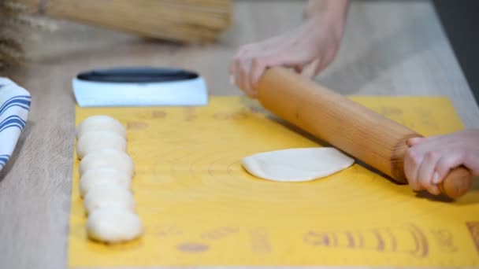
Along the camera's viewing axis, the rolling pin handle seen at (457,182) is 55.7 inches out.
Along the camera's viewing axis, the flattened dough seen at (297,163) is 60.9 inches out.
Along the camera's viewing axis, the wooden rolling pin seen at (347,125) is 60.8 inches out.
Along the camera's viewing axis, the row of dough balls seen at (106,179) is 56.3 inches out.
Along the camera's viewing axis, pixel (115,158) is 58.3 inches out.
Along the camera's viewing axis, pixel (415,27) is 83.7 inches out.
